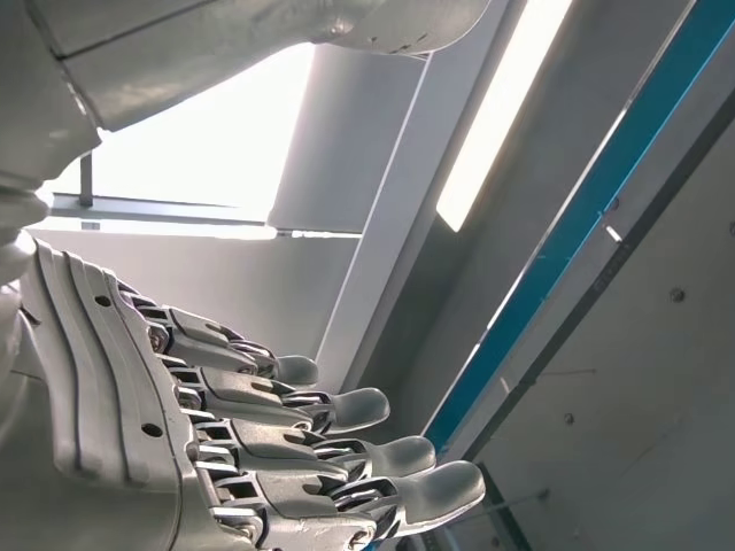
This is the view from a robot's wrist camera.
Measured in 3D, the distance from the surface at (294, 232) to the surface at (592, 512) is 1.79 metres.
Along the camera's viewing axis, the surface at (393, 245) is 2.67 metres out.
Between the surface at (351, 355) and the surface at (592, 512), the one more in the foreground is the surface at (592, 512).
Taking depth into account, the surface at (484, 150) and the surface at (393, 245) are 1.07 metres apart.
